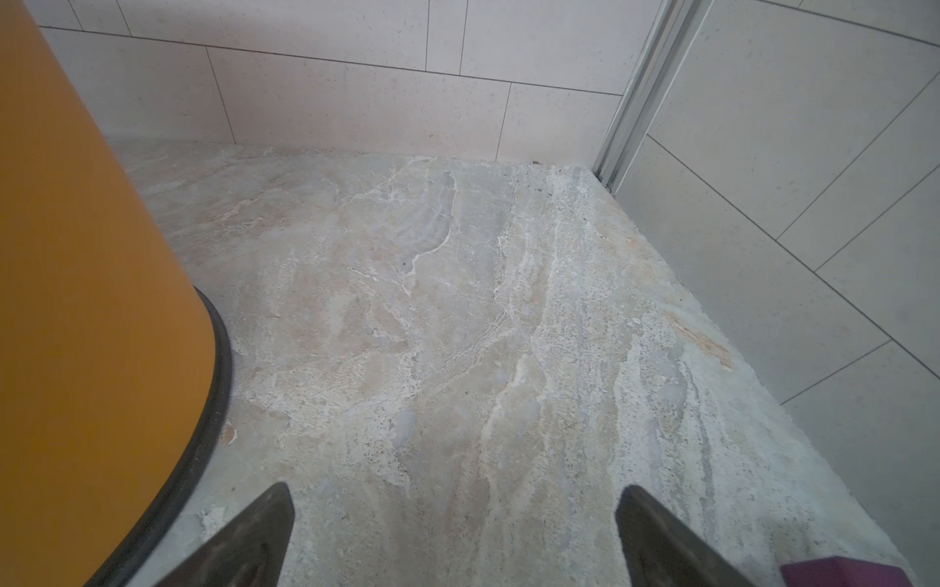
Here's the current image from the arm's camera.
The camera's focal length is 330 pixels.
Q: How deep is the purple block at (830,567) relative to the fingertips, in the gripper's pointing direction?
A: ~1.7 centimeters
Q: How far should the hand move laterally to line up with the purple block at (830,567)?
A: right by 15.7 centimeters
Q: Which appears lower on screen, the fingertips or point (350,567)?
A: point (350,567)
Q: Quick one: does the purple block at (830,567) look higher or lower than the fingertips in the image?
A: lower
